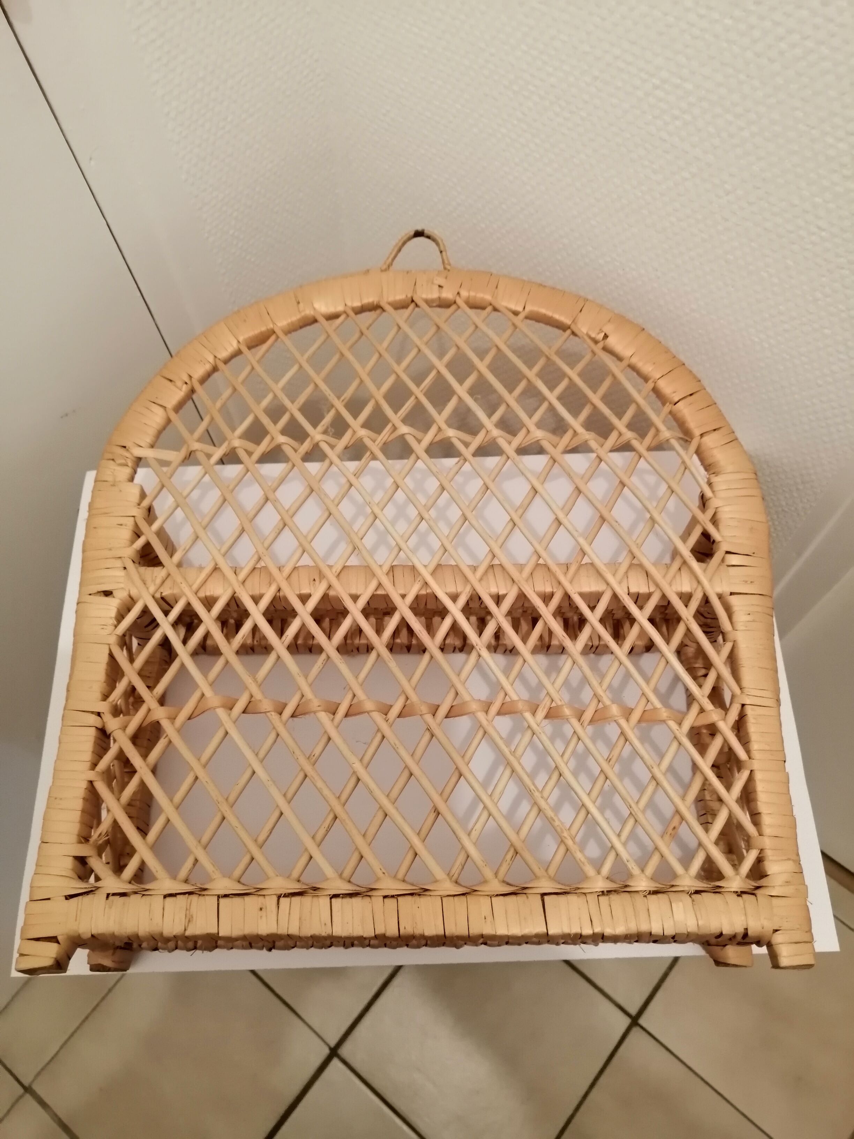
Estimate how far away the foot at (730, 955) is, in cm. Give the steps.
Edge pixels: (705, 951), (752, 952)
Real size ~ 3.3 cm
Apparent size = sqrt((752 - 705)**2 + (952 - 951)**2) = 47 px
Focal length ~ 850 px
Depth = focal length * real size / apparent size = 850 * 3.3 / 47 = 59.7 cm
